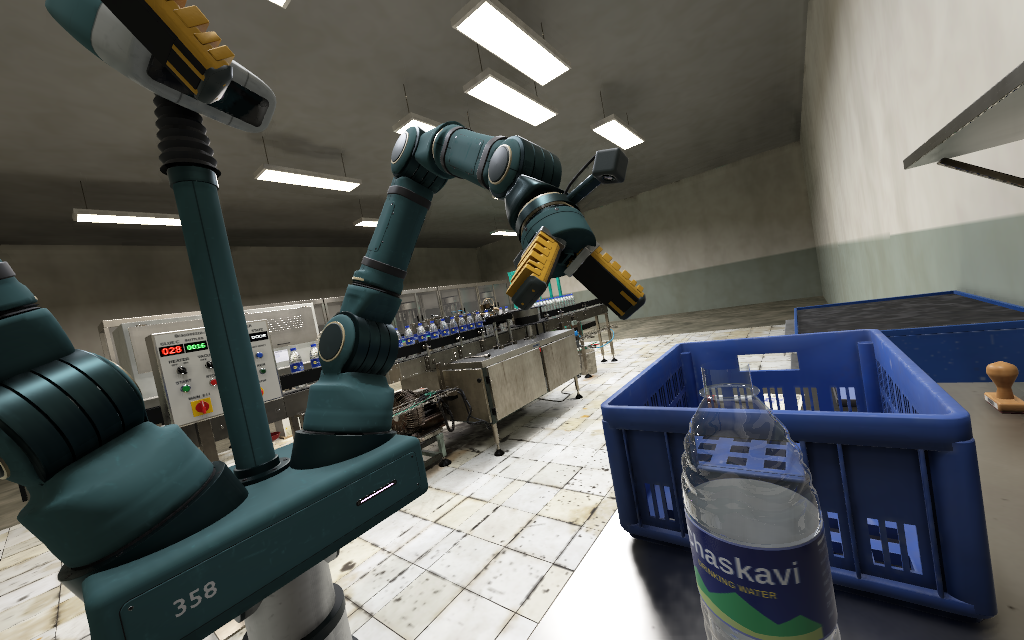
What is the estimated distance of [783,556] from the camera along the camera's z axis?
19.2cm

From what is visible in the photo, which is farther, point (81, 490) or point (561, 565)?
point (561, 565)

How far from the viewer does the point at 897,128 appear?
1.686 meters

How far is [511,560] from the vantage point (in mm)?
1764

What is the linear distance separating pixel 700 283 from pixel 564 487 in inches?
390.60

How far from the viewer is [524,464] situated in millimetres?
2774

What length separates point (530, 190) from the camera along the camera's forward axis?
372mm

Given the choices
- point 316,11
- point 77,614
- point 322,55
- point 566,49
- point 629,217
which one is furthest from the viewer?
point 629,217

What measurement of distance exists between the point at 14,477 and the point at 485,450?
3.004 meters

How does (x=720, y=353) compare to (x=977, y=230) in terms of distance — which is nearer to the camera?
(x=720, y=353)

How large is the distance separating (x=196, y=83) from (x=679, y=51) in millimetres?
5606

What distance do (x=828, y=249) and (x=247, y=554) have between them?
772.2 cm

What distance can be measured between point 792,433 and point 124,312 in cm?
1055.8

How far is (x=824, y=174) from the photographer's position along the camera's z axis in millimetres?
4826

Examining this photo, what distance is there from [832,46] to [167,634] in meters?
4.633

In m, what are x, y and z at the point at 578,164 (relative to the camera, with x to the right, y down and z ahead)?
(1.384, -3.237, 7.632)

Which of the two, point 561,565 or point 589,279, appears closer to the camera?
point 589,279

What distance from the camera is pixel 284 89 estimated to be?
3762 mm

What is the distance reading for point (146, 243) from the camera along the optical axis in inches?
295.69

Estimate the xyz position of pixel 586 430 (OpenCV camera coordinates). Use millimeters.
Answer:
(653, 969, 3214)

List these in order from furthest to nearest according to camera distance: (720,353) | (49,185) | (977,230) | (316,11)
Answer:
(49,185)
(316,11)
(977,230)
(720,353)

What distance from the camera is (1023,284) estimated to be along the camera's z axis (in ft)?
3.018

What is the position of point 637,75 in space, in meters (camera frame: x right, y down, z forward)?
(1.617, -3.150, 4.723)
